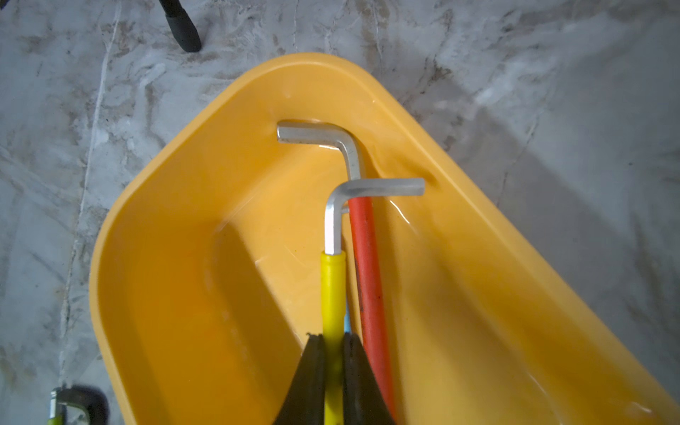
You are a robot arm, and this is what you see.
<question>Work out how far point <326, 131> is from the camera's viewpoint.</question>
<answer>Approximately 13.8 cm.</answer>
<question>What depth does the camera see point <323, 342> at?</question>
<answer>Approximately 8.5 cm.</answer>
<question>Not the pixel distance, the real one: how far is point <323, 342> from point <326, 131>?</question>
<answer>Approximately 10.2 cm.</answer>
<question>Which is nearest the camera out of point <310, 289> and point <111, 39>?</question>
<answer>Point <310, 289>.</answer>
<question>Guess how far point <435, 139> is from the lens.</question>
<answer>Approximately 15.1 cm.</answer>
